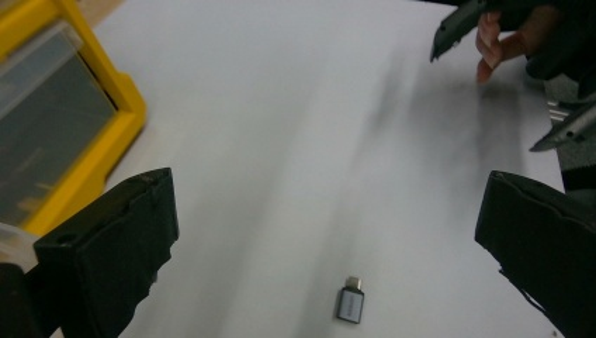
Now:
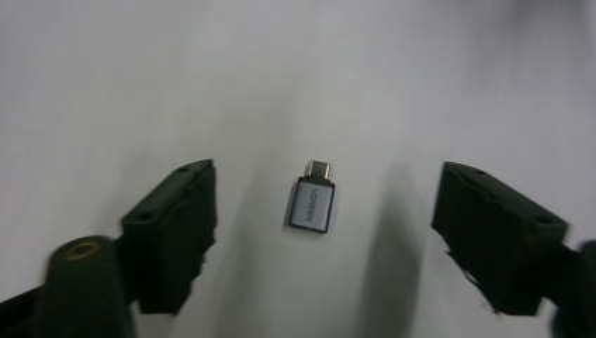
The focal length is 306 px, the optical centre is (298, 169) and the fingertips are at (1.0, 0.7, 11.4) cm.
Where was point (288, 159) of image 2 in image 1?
[335, 273]
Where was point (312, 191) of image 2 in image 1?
[351, 296]
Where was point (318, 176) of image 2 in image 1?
[354, 287]
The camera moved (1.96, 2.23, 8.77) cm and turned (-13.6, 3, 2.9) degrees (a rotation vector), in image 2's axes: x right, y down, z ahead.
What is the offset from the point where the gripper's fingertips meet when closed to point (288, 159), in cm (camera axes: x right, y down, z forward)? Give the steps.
Match in image 1: (335, 273)
Lens distortion: small
With the camera's turn undone = (335, 273) rotated by (13.6, -3, -2.9) degrees = (321, 195)
Disparity in y = 195 − 159 = 36 px
Pixels from centre = 195 − 169 = 26 px
Depth = (focal length × move down − pixels from centre × move ahead) ÷ disparity = (306 × 2.23 − 26 × 8.77) ÷ 36 = (682.38 − 228.02) ÷ 36 = 454.36 ÷ 36 = 12.6 cm
Right of the camera = (x − centre x) × depth ÷ focal length = (288 − 298) × 12.6 ÷ 306 = -0.4 cm
Down from the camera = (y − centre y) × depth ÷ focal length = (159 − 169) × 12.6 ÷ 306 = -0.4 cm
Offset = (right, down, depth) − fingertips = (-0.4, -0.4, 12.6) − (1.0, 0.7, 11.4) = (-1.4, -1.1, 1.2) cm
If I closed now, would that point be between the fingertips? no
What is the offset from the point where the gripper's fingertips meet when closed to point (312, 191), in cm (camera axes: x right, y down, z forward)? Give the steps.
Match in image 1: (351, 296)
Lens distortion: small
With the camera's turn undone = (351, 296) rotated by (13.6, -3, -2.9) degrees = (336, 214)
Disparity in x = 336 − 312 = 24 px
Pixels from centre = 336 − 298 = 38 px
Depth = (focal length × move right − pixels from centre × move ahead) ÷ disparity = (306 × 1.96 − 38 × 8.77) ÷ 24 = (599.76 − 333.26) ÷ 24 = 266.5 ÷ 24 = 11.1 cm
Right of the camera = (x − centre x) × depth ÷ focal length = (312 − 298) × 11.1 ÷ 306 = 0.5 cm
Down from the camera = (y − centre y) × depth ÷ focal length = (191 − 169) × 11.1 ÷ 306 = 0.8 cm
Offset = (right, down, depth) − fingertips = (0.5, 0.8, 11.1) − (1.0, 0.7, 11.4) = (-0.5, 0.1, -0.3) cm
If I closed now, would that point be between the fingertips? yes
